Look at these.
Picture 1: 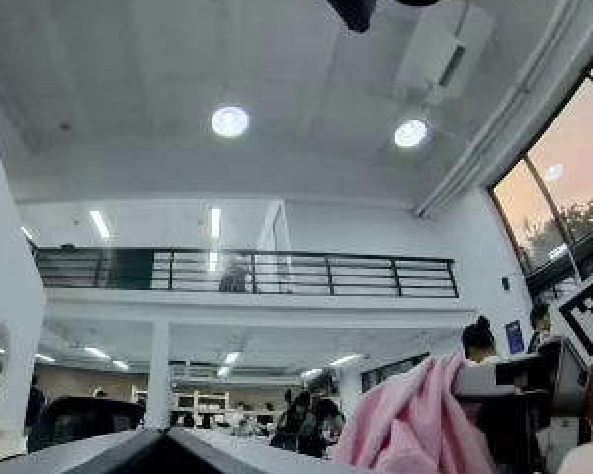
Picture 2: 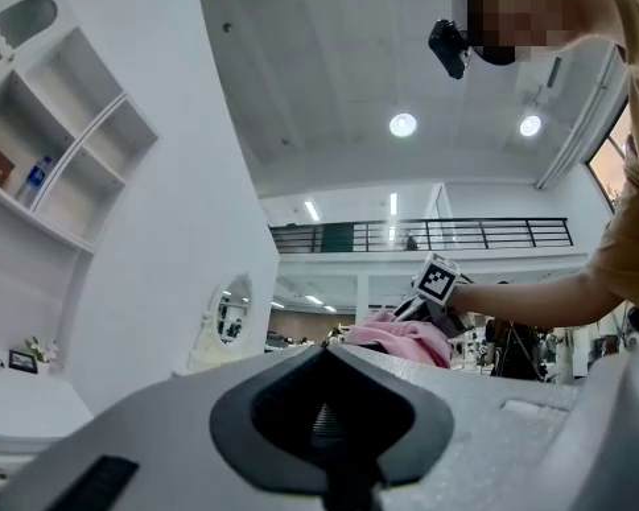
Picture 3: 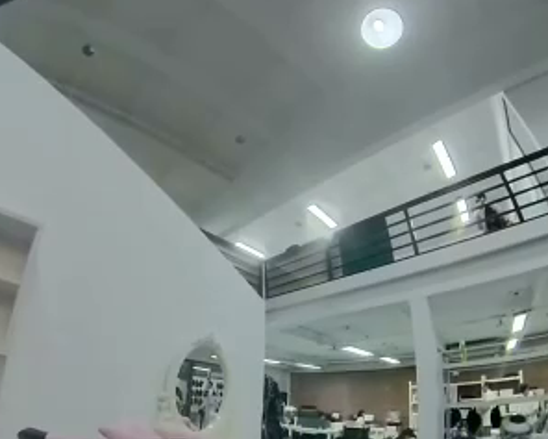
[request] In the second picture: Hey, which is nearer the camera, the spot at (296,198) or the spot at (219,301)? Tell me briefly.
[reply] Looks like the spot at (219,301).
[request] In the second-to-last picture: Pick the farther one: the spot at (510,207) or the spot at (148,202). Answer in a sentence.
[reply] It's the spot at (510,207).
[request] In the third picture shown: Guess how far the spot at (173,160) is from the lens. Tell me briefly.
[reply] Maybe 6.51 m.
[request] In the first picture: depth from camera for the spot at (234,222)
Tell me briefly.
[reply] Estimated at 7.05 m.
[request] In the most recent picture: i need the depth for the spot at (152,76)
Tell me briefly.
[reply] Somewhere near 5.06 m.
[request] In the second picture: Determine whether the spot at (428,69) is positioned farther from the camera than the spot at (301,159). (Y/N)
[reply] N.
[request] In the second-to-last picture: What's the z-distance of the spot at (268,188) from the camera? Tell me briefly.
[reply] 6.17 m.
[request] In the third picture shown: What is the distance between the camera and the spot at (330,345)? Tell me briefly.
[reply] 6.12 m.
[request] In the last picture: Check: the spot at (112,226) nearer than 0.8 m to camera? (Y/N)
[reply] N.
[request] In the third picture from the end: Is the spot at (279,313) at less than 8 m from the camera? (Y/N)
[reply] Y.
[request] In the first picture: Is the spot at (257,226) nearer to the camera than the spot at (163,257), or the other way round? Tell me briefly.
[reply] Looks like the spot at (163,257).
